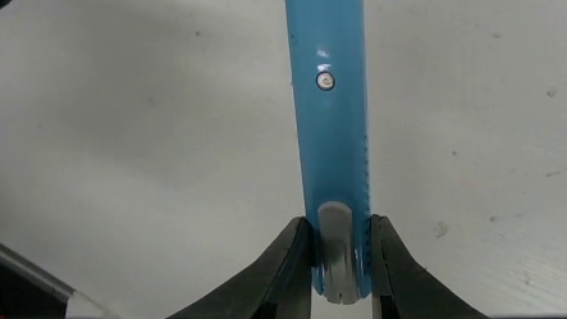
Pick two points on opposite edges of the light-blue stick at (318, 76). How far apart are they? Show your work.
Actual size ~ 1.7 cm
Endpoints: (292, 78), (365, 75)
Size in pixels = sqrt((365 - 292)**2 + (78 - 75)**2) = 73 px
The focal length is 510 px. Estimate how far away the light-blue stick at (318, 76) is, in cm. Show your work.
Distance = focal length * actual size / size in pixels = 510 * 1.7 / 73 = 11.9 cm
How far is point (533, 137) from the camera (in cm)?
22.5
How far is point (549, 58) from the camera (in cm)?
21.6
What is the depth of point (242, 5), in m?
0.273
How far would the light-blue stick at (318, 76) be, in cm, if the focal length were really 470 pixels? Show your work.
Distance = focal length * actual size / size in pixels = 470 * 1.7 / 73 = 10.9 cm
